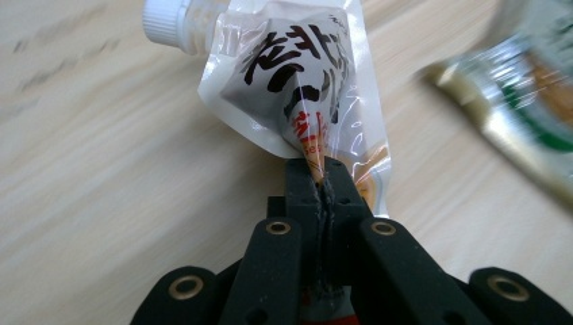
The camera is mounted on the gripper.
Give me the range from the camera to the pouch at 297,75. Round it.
It's 9cm away.
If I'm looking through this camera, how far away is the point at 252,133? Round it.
I'd estimate 10cm.
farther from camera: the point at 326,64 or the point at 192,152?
The point at 192,152 is the farther one.
